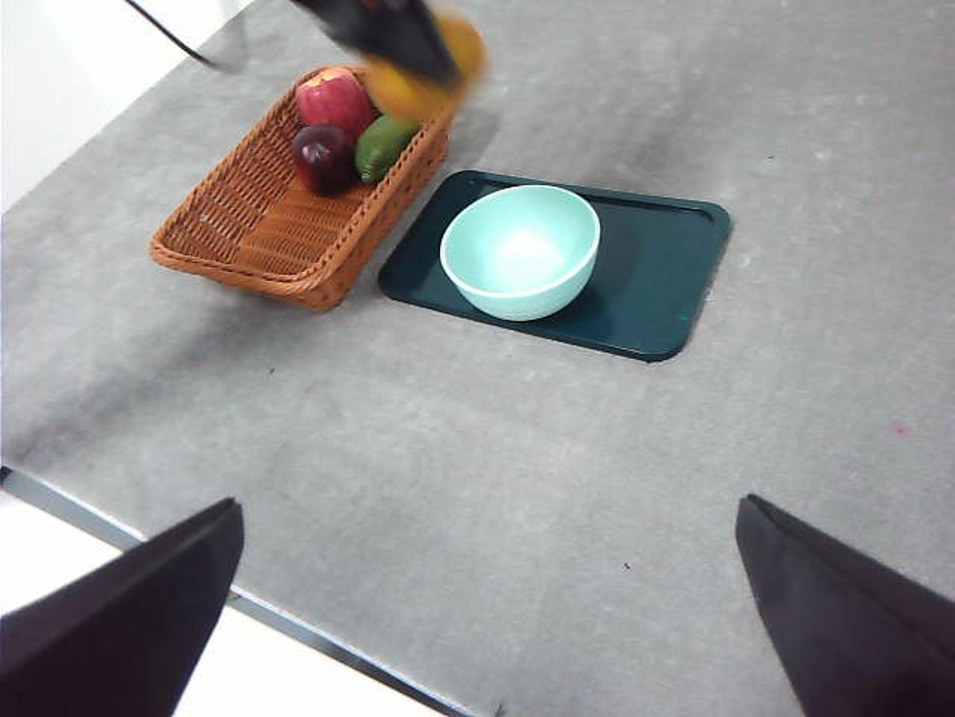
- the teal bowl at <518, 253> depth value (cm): 55.4
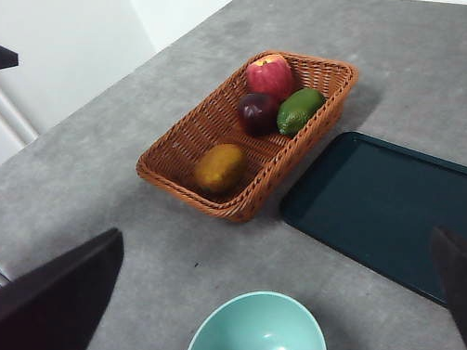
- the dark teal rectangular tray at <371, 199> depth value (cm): 48.6
